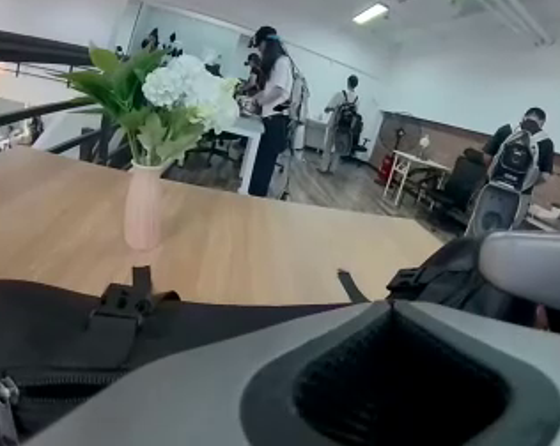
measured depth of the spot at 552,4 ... 4.1 ft.
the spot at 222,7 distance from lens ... 14.4 ft.
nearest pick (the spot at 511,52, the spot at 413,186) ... The spot at 511,52.
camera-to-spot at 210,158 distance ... 11.0 ft.
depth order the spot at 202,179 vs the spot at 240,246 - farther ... The spot at 202,179.
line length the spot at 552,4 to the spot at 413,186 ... 10.4 ft.
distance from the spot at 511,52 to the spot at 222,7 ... 17.0 ft.
